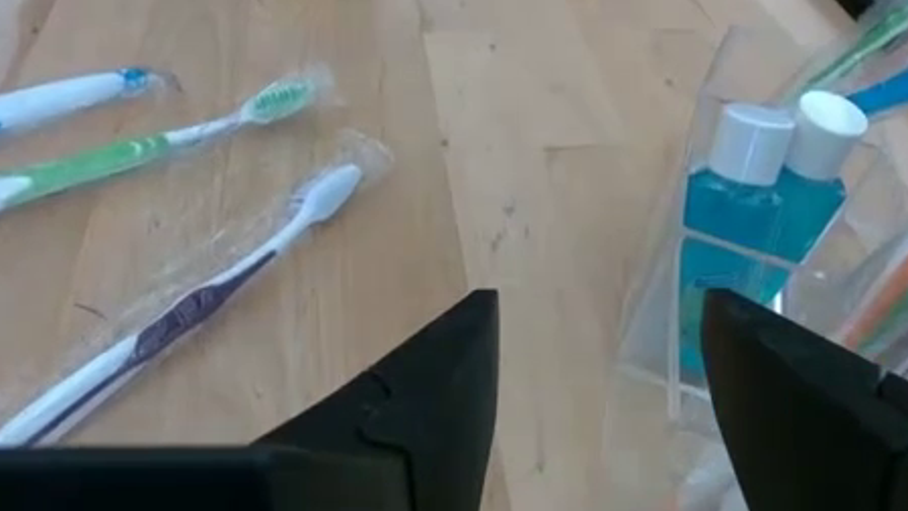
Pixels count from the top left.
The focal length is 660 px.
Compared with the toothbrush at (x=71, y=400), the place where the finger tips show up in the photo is higher.
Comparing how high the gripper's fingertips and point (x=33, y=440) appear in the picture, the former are higher.
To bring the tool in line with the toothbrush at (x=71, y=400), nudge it left.
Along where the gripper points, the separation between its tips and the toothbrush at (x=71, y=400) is 0.069 m.
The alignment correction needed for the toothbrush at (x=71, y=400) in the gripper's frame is 0.153 m to the left and 0.071 m down.
